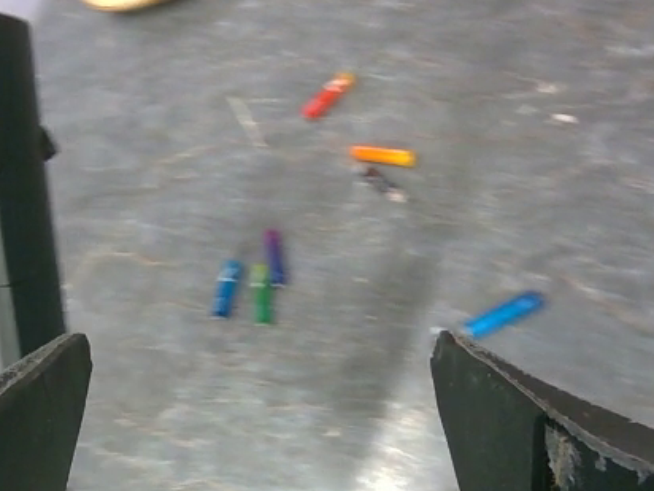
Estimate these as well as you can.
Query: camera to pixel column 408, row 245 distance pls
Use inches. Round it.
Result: 16 inches
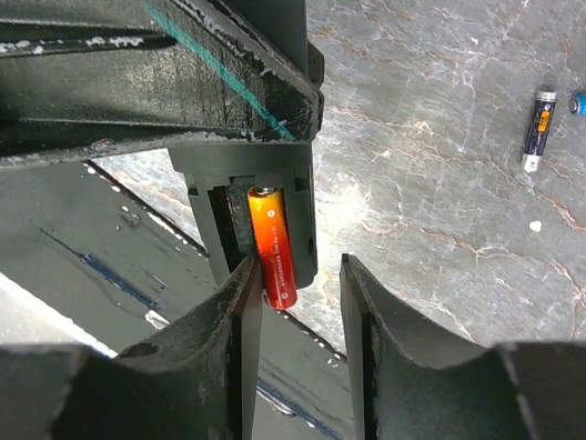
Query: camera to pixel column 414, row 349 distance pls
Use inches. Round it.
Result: 3 inches
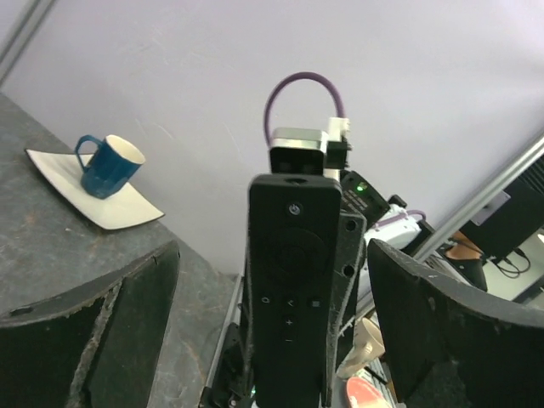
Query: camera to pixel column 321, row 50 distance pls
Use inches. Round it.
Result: 29 inches
